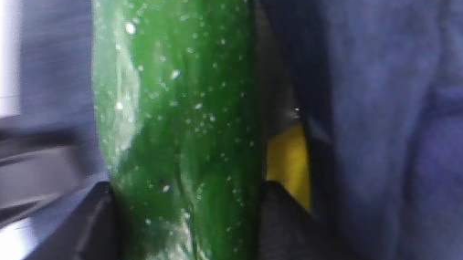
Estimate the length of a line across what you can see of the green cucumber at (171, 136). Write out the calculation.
Physical span ≈ 3.8 cm
Edges: (100, 143), (260, 128)
Span in the image = sqrt((260 - 100)^2 + (143 - 128)^2) = 161 px
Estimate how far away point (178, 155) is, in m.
0.098
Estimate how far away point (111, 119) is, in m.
0.102
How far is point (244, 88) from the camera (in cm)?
10.1
